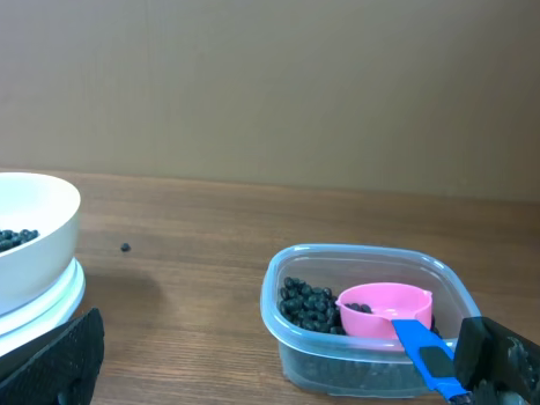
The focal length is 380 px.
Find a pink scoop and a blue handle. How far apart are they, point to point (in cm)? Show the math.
Pink scoop: pixel (399, 301), depth ≈ 32.7 cm
Blue handle: pixel (418, 339), depth ≈ 23.2 cm
Offset across the image ≈ 1.7 cm
Depth offset = 32.7 - 23.2 = 9.5 cm
Straight-line distance = √(offset across the image² + depth offset²) = √(1.7² + 9.5²) = 9.7 cm
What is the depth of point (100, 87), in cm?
57.9
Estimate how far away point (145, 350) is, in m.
0.314
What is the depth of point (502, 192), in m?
0.641
